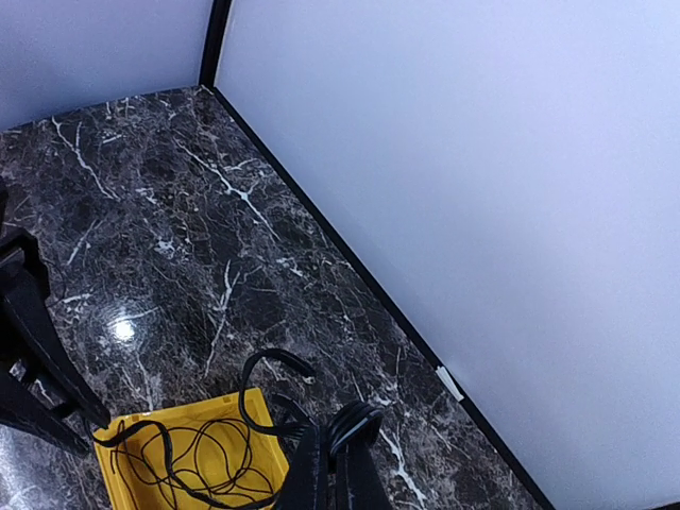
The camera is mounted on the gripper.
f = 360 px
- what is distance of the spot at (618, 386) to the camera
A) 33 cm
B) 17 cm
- A) 33 cm
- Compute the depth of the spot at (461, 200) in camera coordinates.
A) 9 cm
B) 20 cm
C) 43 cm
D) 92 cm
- C) 43 cm
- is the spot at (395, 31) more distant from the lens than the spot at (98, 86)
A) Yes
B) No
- B) No
